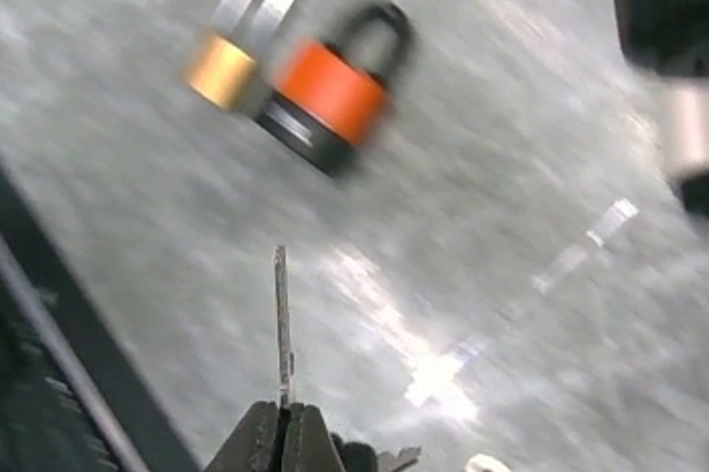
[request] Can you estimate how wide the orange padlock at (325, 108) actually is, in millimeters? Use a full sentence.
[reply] The orange padlock at (325, 108) measures 44 mm across.
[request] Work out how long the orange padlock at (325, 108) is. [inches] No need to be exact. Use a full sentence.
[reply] The longest visible dimension of the orange padlock at (325, 108) is 3 in.
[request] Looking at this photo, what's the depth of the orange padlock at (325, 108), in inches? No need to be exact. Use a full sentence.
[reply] The orange padlock at (325, 108) is at a depth of 13 in.
